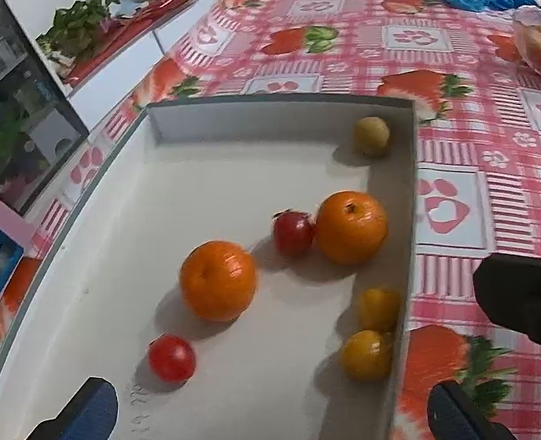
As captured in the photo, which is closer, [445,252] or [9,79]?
[445,252]

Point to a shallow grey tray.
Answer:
[407, 199]

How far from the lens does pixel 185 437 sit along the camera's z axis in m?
0.15

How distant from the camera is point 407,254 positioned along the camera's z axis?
185mm

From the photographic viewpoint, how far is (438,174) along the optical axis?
0.23 metres

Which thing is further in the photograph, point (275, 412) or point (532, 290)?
point (275, 412)

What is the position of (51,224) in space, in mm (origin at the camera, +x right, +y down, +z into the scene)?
(-156, -1, 235)

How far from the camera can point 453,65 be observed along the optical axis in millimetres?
304

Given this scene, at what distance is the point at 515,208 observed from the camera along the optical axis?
0.639 feet

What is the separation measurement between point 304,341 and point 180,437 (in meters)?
0.08

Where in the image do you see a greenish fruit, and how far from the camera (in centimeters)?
(371,136), 23.0 centimeters

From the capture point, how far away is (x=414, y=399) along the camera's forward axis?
0.14 meters

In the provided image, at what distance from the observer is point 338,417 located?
145mm

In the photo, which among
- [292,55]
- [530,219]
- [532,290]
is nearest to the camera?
[532,290]

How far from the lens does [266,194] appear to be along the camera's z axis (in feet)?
0.79

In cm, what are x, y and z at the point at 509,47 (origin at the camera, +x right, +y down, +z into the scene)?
(25.5, -19.8, 31.7)

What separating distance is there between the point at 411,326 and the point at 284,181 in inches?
4.87

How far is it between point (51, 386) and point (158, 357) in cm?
9.2

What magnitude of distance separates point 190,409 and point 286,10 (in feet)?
1.64
